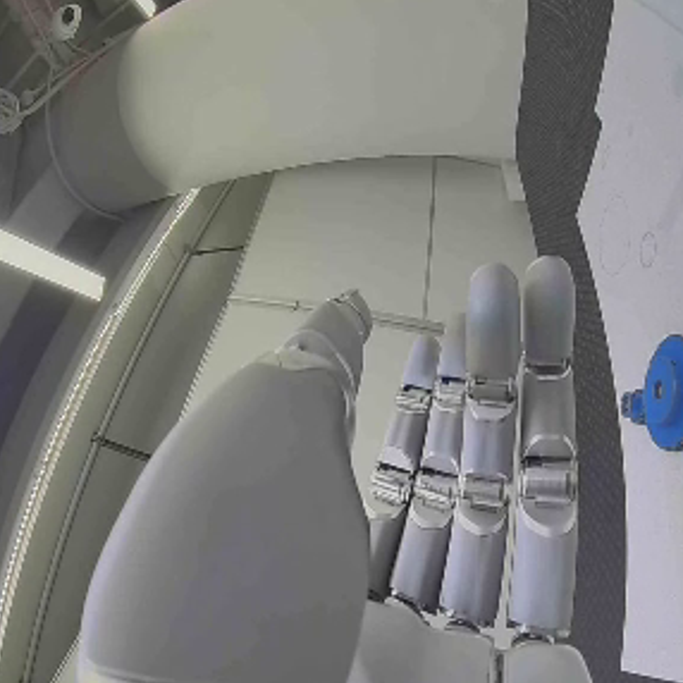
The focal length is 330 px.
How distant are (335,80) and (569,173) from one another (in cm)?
103.3

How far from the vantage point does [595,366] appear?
29.6cm

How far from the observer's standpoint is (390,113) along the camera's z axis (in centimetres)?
121.8

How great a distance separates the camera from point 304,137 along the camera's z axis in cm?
135.5

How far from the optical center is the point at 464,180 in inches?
57.87

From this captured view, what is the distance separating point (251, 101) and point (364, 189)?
611 mm

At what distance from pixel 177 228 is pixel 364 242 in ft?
4.82

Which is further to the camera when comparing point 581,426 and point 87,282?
point 87,282

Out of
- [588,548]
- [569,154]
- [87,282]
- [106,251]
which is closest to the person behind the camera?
[588,548]

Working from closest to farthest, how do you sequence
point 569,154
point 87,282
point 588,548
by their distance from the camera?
point 588,548
point 569,154
point 87,282

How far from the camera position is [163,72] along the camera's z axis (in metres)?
1.11

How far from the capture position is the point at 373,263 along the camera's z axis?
4.418ft

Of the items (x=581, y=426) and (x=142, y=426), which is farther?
(x=142, y=426)

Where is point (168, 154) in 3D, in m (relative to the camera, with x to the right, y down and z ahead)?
(-0.856, -0.797, 1.445)

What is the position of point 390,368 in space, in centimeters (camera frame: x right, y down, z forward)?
(17.2, 7.5, 113.4)

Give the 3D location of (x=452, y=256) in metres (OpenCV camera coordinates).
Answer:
(0.452, -0.287, 1.292)

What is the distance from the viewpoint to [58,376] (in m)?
1.28

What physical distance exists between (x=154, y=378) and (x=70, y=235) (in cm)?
93.0

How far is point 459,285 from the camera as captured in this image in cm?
122.6

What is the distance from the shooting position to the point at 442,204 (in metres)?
1.42

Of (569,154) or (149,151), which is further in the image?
(149,151)

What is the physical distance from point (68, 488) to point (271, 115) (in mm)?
1813

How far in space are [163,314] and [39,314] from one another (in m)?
0.78
